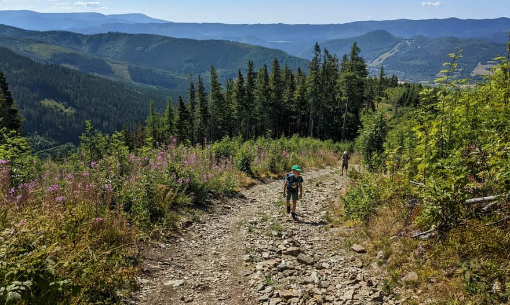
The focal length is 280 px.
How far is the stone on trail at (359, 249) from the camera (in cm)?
614.8
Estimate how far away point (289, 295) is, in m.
4.789
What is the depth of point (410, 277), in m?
4.500
